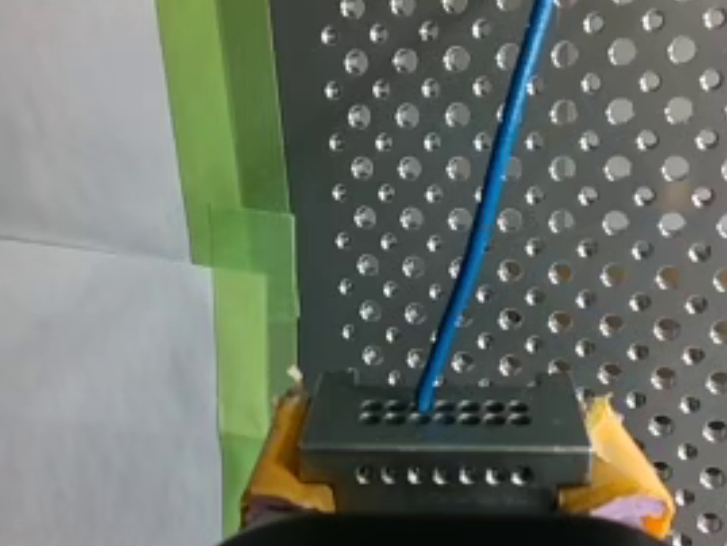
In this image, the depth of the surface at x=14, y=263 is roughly 0.410m.
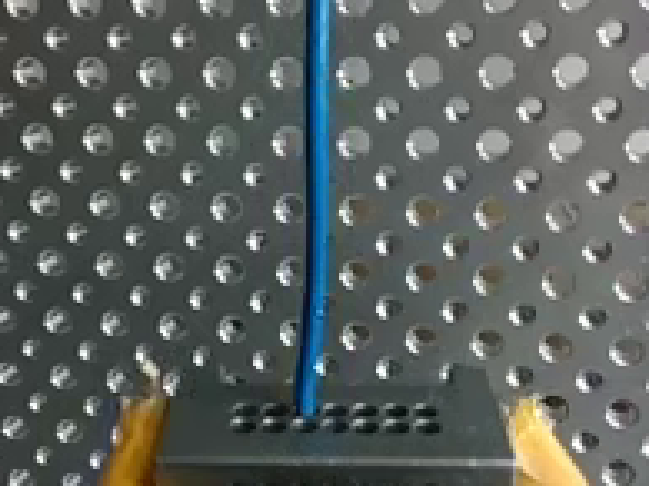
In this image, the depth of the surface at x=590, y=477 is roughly 0.305m.
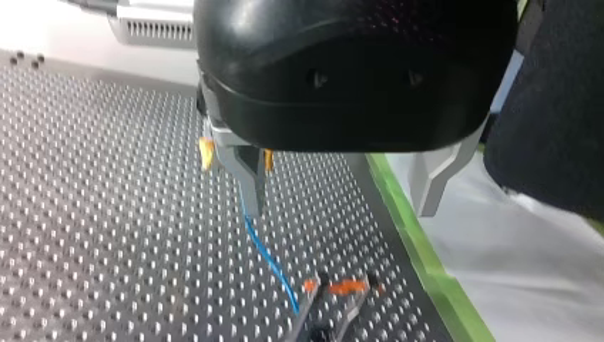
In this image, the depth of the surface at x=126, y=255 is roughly 0.396m.
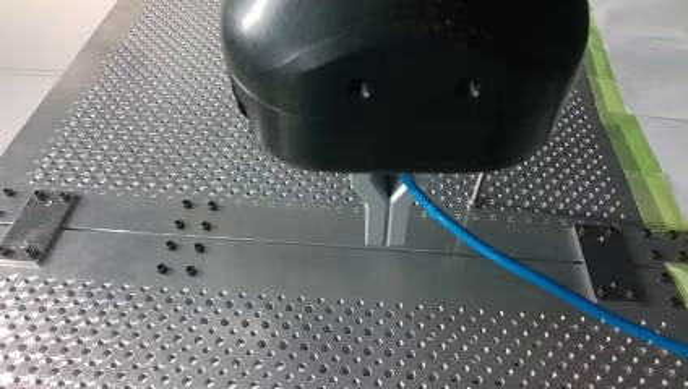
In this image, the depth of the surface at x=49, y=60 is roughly 0.768m.
